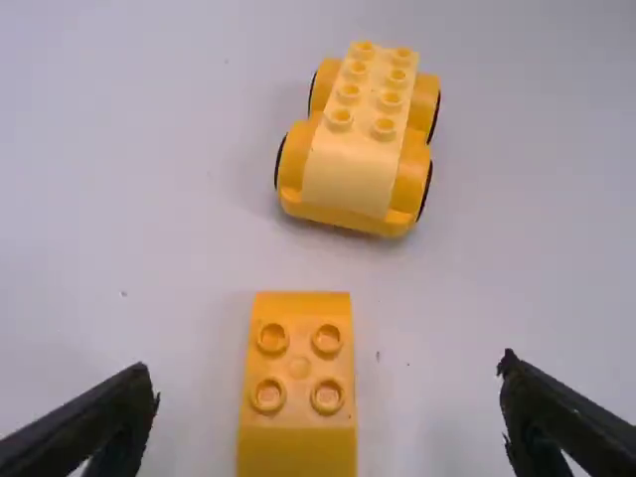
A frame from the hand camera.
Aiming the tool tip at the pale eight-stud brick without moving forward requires 0.012 meters to the right and 0.041 meters up.
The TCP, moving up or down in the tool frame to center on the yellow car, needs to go 0.032 meters up.
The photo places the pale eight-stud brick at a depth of 0.140 meters.
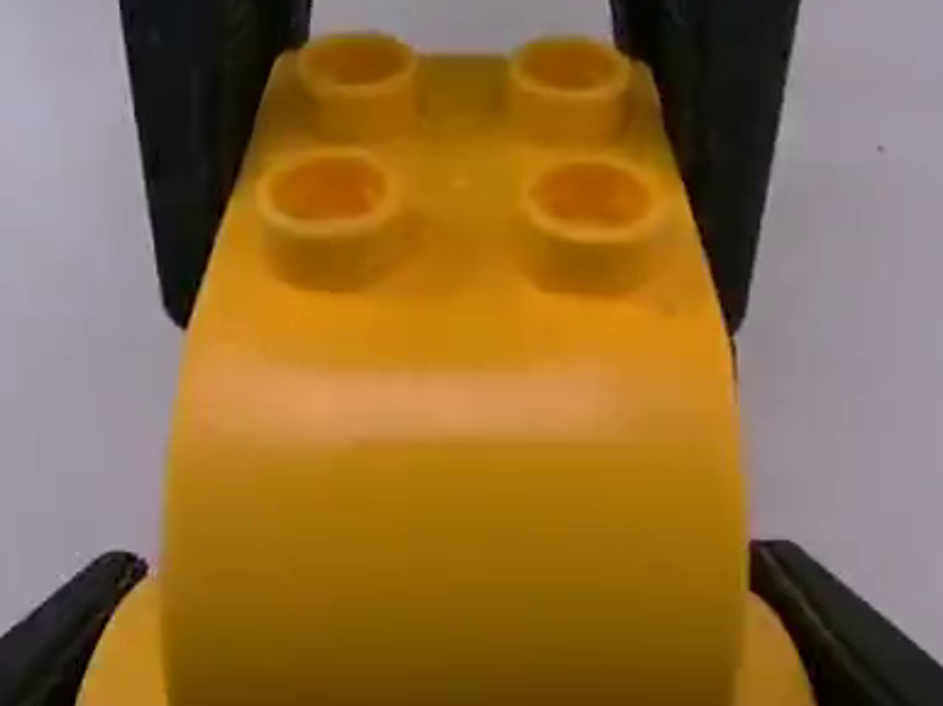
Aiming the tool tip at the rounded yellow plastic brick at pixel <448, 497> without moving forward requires 0.001 meters to the left and 0.037 meters up.
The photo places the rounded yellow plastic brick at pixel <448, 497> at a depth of 0.053 meters.
